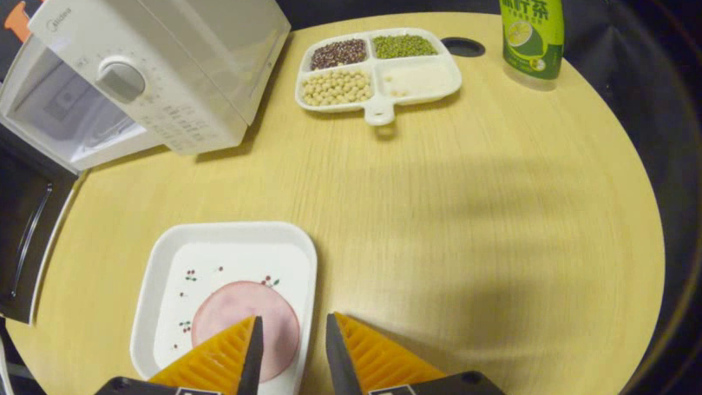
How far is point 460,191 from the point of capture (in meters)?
0.182

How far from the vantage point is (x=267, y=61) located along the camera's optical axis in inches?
11.06

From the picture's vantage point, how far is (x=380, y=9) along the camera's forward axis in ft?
1.411

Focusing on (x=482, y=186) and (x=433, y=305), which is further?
(x=482, y=186)

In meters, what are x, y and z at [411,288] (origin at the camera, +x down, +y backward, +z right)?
(0.060, -0.156, 0.038)

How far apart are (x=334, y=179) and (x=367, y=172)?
2.6 cm

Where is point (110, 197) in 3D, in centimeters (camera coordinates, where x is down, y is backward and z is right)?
(-0.5, -28.1, -32.9)

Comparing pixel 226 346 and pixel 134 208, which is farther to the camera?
pixel 134 208

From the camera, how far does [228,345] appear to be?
0.098m

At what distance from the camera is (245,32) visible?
9.17 inches

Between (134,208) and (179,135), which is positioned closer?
(179,135)

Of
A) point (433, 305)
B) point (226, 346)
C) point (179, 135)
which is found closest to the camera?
point (226, 346)

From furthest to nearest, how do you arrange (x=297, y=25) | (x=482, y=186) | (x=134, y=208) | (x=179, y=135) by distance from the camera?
(x=297, y=25), (x=134, y=208), (x=179, y=135), (x=482, y=186)

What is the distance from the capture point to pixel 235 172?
0.239 meters

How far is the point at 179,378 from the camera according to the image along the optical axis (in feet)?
0.218

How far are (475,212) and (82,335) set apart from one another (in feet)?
1.408

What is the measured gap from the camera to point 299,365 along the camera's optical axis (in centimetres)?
12.5

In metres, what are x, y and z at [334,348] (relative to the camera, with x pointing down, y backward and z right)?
(0.078, -0.110, -0.004)

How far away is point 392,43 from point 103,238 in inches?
17.46

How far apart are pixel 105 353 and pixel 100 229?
0.629 feet

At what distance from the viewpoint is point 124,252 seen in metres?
0.222

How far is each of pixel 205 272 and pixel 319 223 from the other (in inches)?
3.80

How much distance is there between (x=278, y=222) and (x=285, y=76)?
0.758ft
